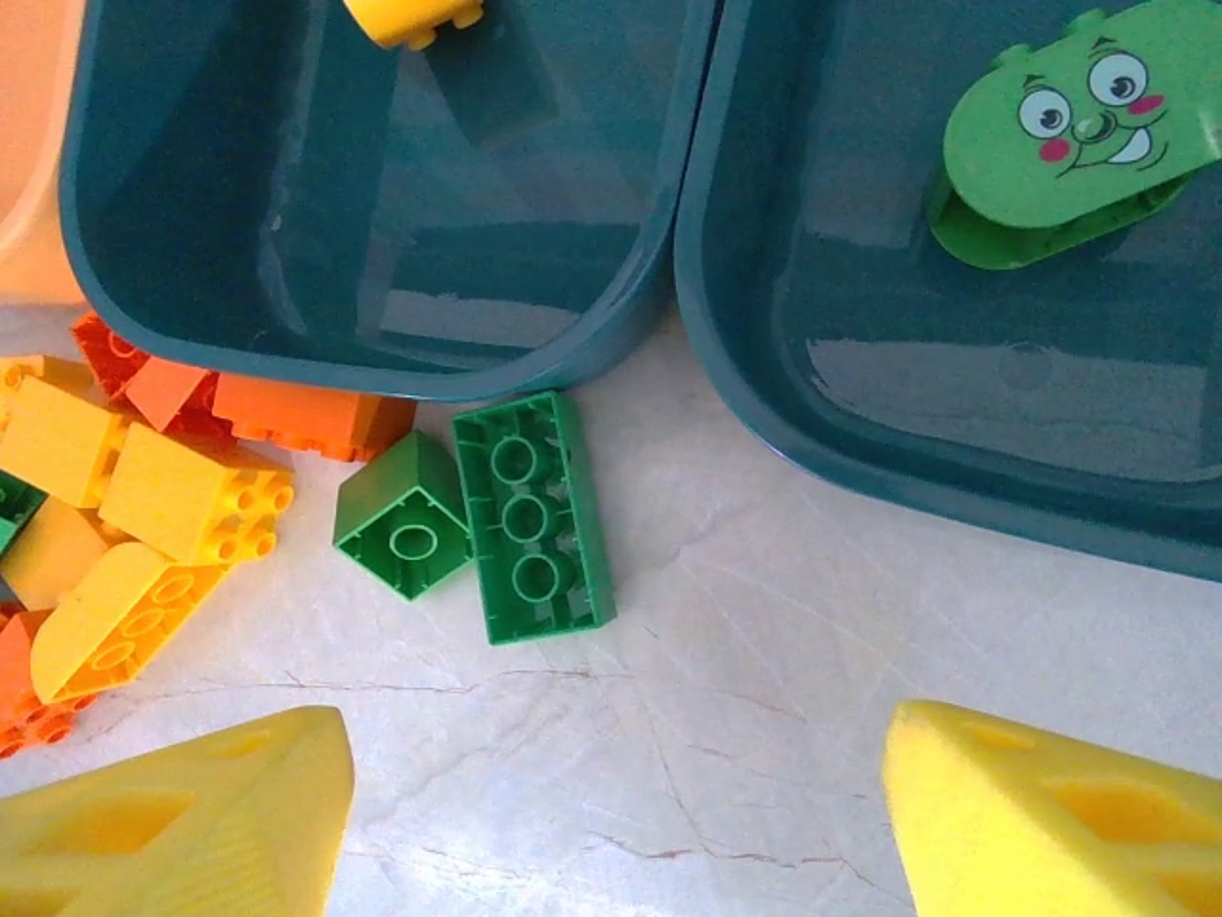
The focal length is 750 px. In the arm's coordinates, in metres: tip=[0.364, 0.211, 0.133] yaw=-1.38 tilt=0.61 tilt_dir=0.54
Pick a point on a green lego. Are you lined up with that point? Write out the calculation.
Green lego: at (524, 463)
Going straight down, the gripper lands at: (713, 634)
Offset right in the picture ≈ -0.050 m
Offset up in the picture ≈ 0.047 m
Picture right, in the arm's axes = (cos(yaw), sin(yaw)) = (cos(-1.38), sin(-1.38)) = (0.190, -0.982)
Picture up, in the arm's axes = (-sin(yaw), cos(yaw)) = (0.982, 0.190)
Move = offset right × picture right + offset up × picture up = -0.050 × (0.190, -0.982) + 0.047 × (0.982, 0.190) = (0.037, 0.058) m
New position = tip + move = (0.364, 0.211) + (0.037, 0.058) = (0.401, 0.269) m
Distance to move = √(0.037² + 0.058²) = 0.069 m
Lined up (within 0.02 m)? 0.069 ≥ 0.02, so no
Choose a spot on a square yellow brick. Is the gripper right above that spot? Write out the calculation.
Square yellow brick: at (62, 440)
Going straight down, the gripper lands at: (713, 634)
Offset right in the picture ≈ -0.197 m
Offset up in the picture ≈ 0.059 m
Picture right, in the arm's axes = (cos(yaw), sin(yaw)) = (cos(-1.38), sin(-1.38)) = (0.190, -0.982)
Picture up, in the arm's axes = (-sin(yaw), cos(yaw)) = (0.982, 0.190)
Move = offset right × picture right + offset up × picture up = -0.197 × (0.190, -0.982) + 0.059 × (0.982, 0.190) = (0.021, 0.205) m
New position = tip + move = (0.364, 0.211) + (0.021, 0.205) = (0.385, 0.416) m
Distance to move = √(0.021² + 0.205²) = 0.206 m
Lined up (within 0.02 m)? 0.206 ≥ 0.02, so no
